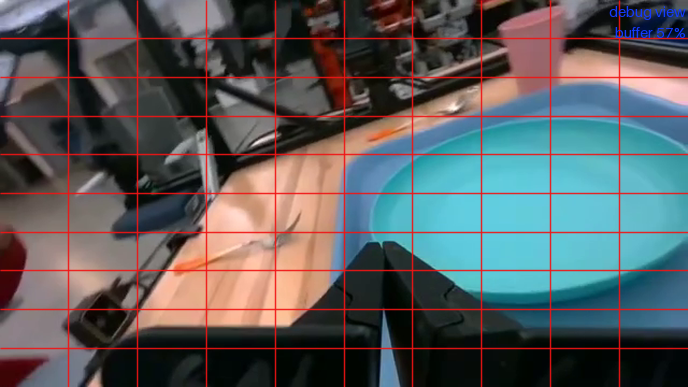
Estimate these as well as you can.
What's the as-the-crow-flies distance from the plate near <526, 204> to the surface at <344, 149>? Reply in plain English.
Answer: That's roughly 36.7 cm.
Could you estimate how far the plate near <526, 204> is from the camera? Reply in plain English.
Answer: The depth is 32.7 cm.
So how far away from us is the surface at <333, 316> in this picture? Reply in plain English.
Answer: Around 6.1 cm.
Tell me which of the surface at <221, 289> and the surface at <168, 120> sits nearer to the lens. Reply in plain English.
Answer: It's the surface at <221, 289>.
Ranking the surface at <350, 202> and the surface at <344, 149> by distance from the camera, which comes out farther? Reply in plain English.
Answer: The surface at <344, 149>, it's more distant.
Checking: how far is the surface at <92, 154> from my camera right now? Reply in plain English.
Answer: 73.7 cm or so.
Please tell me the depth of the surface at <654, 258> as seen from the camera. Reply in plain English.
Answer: Approximately 19.8 cm.
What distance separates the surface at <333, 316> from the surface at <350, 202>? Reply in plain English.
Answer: Estimated: 37.0 cm.
